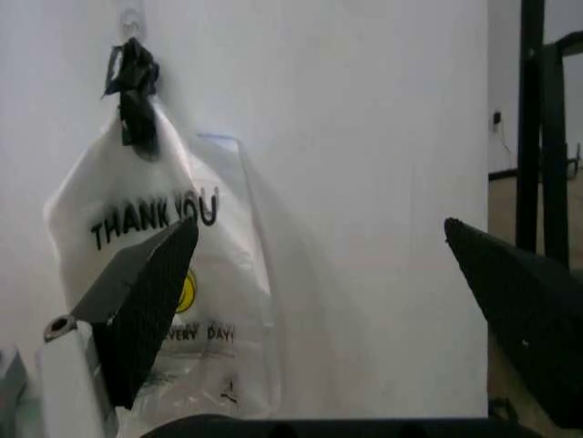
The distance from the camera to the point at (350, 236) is 46.8 centimetres.
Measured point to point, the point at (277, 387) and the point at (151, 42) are 40.8 centimetres apart.
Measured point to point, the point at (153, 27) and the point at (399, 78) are 36.1 centimetres apart.
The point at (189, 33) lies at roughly 42.1 centimetres from the camera.
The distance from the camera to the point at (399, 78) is 43.1 centimetres.
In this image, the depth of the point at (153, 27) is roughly 41.9 centimetres.
